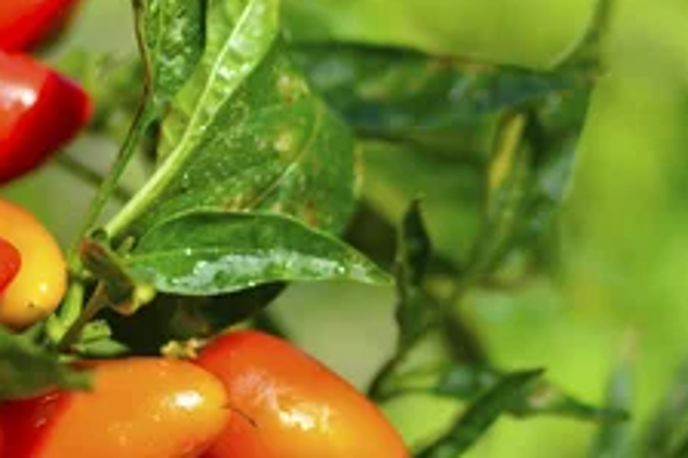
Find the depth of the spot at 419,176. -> roughly 38.0cm
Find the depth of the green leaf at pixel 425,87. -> roughly 34.3cm
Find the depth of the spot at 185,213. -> roughly 29.5cm
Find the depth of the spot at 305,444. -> roughly 30.6cm
